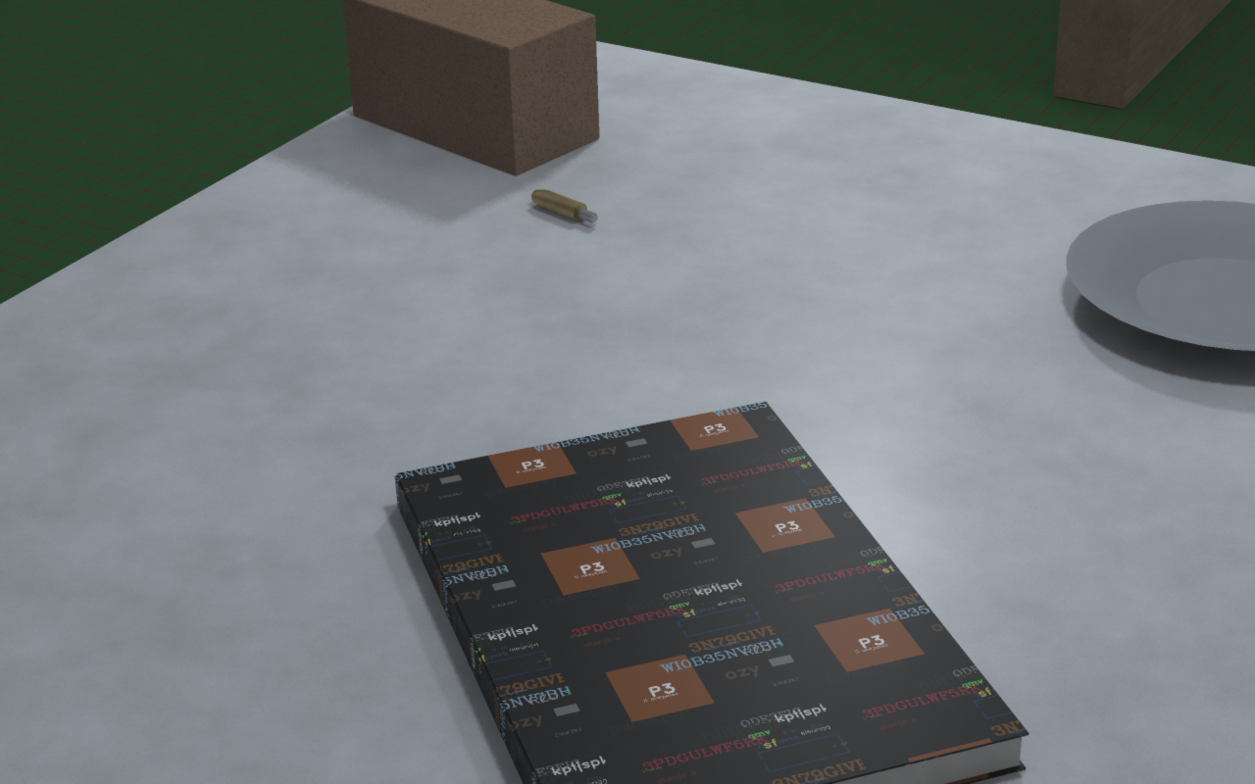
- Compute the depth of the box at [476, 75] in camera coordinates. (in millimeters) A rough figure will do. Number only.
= 1194
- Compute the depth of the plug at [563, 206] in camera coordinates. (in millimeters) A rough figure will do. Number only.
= 1150
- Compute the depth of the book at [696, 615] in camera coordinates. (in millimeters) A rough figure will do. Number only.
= 811
